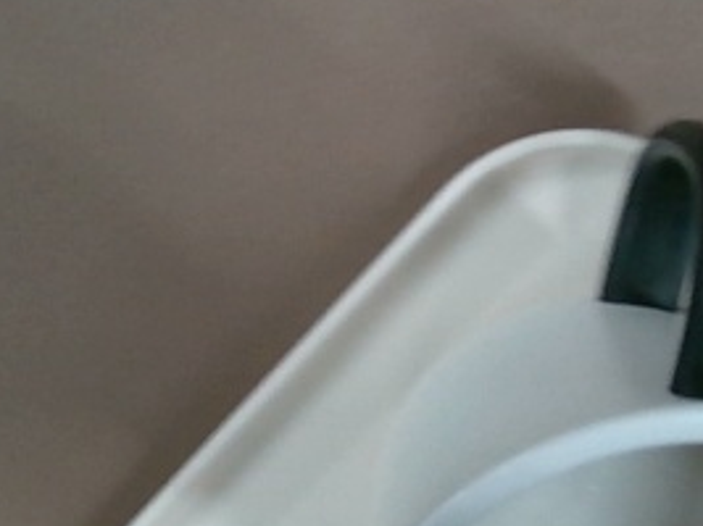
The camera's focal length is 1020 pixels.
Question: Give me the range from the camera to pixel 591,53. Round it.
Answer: around 19 centimeters

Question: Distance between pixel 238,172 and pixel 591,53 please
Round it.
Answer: around 7 centimeters

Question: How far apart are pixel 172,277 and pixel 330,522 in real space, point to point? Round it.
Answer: around 6 centimeters

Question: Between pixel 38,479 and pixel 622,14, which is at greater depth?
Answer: pixel 38,479

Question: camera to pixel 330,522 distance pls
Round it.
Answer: around 21 centimeters

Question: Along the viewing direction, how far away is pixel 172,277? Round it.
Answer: around 21 centimeters

